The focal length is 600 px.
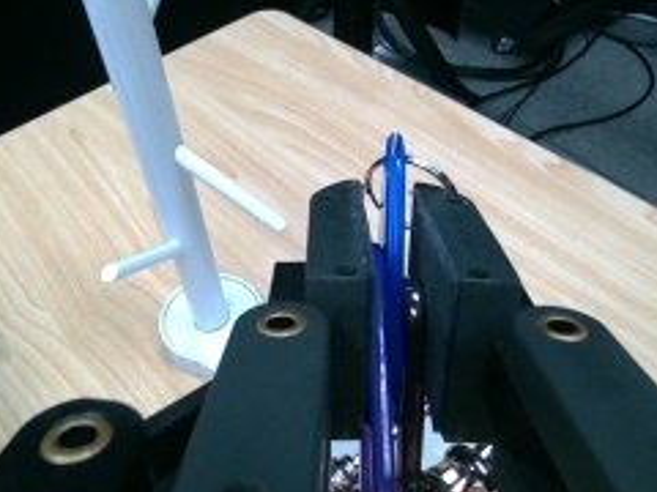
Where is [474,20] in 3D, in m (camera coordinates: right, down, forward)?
(0.404, -0.622, 1.597)

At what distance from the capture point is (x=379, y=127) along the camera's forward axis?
17.90 inches

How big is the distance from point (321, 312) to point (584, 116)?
1562mm

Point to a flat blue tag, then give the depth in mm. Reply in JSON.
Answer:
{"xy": [390, 296], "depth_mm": 96}

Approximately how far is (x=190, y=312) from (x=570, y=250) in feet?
0.765

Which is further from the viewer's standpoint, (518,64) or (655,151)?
(518,64)

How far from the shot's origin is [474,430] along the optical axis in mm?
84

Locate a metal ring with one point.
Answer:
(406, 176)

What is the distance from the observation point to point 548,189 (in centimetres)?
40.3

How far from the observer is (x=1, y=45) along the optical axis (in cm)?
105.2

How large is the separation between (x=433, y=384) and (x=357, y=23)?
1496 mm

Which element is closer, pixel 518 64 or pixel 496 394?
pixel 496 394

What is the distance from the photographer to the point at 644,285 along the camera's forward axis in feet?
1.147

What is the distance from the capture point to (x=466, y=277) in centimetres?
7.7

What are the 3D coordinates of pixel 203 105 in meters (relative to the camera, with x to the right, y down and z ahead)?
(-0.101, -0.115, 0.482)

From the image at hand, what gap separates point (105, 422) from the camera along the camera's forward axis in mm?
61

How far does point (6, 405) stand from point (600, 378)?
33.7 centimetres

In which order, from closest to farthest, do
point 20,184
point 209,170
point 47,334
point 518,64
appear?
point 209,170 < point 47,334 < point 20,184 < point 518,64

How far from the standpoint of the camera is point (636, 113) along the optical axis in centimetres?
145.3
